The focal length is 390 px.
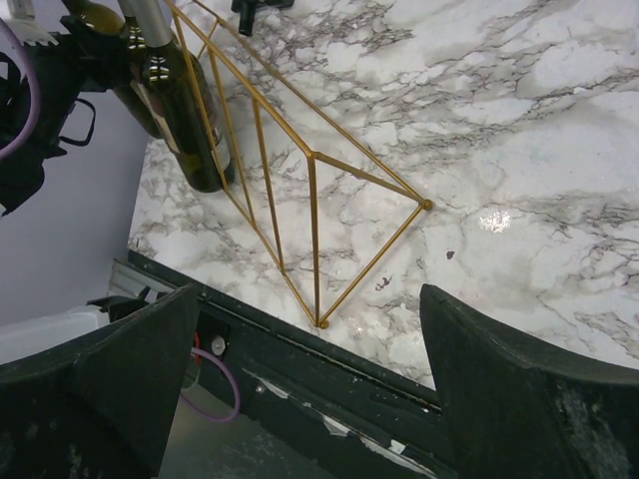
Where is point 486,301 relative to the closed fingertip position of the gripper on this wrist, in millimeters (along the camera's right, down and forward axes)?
(165, 38, 229)

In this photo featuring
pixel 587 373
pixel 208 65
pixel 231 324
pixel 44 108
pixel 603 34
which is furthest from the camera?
pixel 208 65

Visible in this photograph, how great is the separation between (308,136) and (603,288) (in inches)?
14.82

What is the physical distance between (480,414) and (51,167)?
81.4 centimetres

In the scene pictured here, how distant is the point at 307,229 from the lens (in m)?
0.519

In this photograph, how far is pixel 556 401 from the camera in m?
0.060

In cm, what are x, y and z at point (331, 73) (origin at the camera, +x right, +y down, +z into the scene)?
(1.2, -22.3, 51.5)

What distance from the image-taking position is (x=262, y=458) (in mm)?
530

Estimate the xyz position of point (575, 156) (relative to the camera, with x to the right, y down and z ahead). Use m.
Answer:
(0.225, -0.077, 0.344)

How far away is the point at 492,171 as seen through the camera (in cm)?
38.5

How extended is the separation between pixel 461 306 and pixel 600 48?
0.357m

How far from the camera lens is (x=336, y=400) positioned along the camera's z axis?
47.0 cm

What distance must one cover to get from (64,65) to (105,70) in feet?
0.163

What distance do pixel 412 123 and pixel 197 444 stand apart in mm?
570

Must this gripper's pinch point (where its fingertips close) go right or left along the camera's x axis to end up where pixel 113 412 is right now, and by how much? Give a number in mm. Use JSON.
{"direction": "left", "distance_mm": 42}

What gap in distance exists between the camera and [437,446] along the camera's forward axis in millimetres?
395

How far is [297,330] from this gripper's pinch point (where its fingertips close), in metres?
0.381

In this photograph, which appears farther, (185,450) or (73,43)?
(185,450)

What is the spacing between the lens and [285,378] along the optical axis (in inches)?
20.47

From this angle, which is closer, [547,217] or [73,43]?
[547,217]

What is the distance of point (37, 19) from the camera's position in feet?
2.090

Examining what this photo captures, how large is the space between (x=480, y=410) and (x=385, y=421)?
37.7 cm

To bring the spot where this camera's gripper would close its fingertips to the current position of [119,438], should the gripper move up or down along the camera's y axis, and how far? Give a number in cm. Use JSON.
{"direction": "down", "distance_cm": 2.7}

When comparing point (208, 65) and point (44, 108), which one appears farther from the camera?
point (208, 65)

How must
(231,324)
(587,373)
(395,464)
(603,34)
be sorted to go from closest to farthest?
(587,373)
(603,34)
(395,464)
(231,324)

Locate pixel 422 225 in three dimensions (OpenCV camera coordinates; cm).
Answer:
(10.8, -1.9, 42.4)

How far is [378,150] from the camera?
0.463 metres
